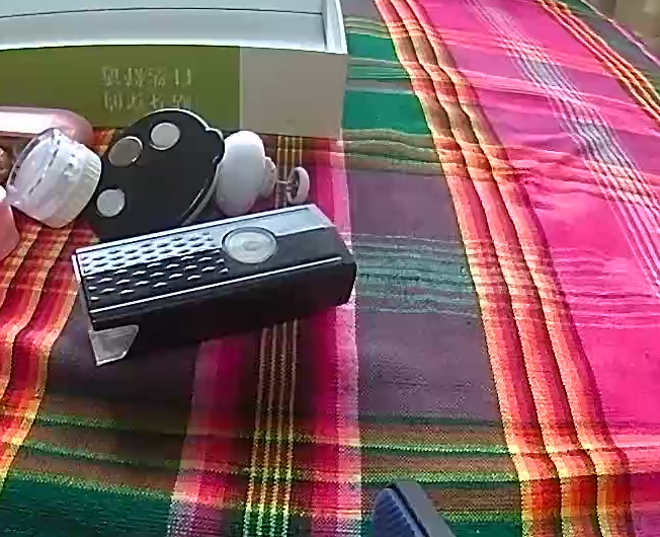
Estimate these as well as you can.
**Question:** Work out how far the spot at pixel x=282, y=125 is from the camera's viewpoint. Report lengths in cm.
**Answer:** 22.7

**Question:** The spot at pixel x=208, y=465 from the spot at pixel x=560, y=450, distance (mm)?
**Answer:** 84

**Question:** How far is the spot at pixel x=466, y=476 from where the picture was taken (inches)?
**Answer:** 5.2

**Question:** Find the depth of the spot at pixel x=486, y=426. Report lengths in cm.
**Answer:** 14.4

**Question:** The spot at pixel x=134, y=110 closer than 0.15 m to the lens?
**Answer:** No

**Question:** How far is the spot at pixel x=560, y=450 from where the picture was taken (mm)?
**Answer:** 141

